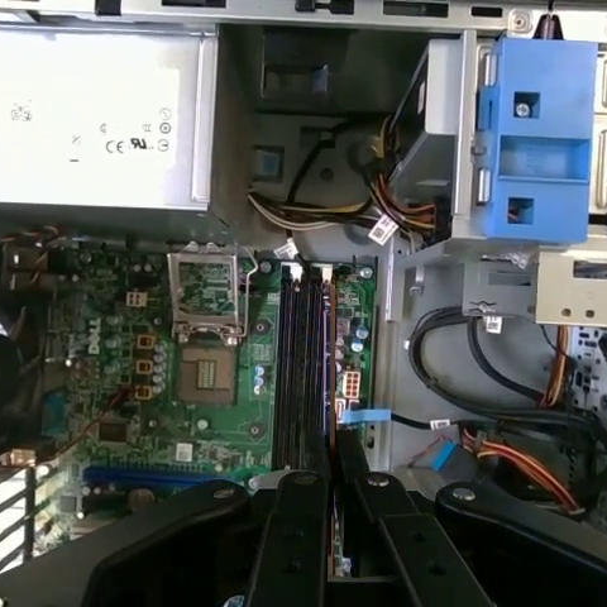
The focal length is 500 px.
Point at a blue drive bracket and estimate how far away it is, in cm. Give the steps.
Position in the image: (535, 113)
Edges: (529, 239), (539, 39)
Size in pixels = sqrt((539 - 529)^2 + (239 - 39)^2) = 200 px
True size: about 8.1 cm
Distance = focal length * true size / size in pixels = 500 * 8.1 / 200 = 20.2 cm
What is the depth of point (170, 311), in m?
0.36
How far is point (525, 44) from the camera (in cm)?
20.0
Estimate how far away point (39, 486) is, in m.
0.37
